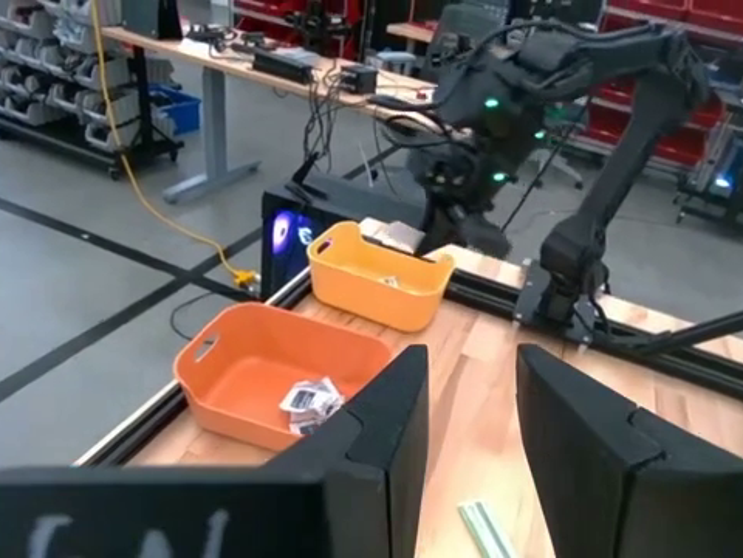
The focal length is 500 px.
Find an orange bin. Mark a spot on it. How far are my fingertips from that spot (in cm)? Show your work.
Where the fingertips would meet: at (476, 371), depth ≈ 11.0 cm
Orange bin: at (262, 349), depth ≈ 60.9 cm
Forward = object depth - fingertip depth = 60.9 - 11.0 = 49.9 cm
Right of the fingertips ≈ -21.4 cm
Down from the fingertips ≈ 6.1 cm
Total distance = √(forward² + right² + down²) = √(49.9² + (-21.4)² + 6.1²) = 54.6 cm
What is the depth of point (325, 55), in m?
2.554
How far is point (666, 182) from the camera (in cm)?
441.7
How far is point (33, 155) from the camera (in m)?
2.722
